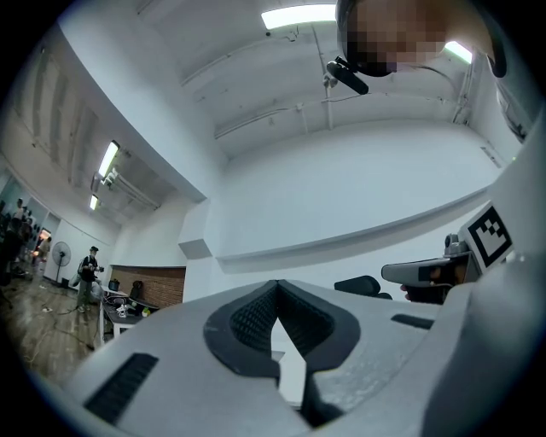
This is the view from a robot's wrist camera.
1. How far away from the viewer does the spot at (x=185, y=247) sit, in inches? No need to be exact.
About 48 inches from the camera.
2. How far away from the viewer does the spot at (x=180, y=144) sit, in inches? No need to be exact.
About 43 inches from the camera.
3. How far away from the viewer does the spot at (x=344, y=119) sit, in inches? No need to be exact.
About 60 inches from the camera.
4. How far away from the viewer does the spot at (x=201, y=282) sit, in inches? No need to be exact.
About 42 inches from the camera.
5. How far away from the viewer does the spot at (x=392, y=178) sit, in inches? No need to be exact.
About 39 inches from the camera.
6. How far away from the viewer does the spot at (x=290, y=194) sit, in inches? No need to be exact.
About 50 inches from the camera.
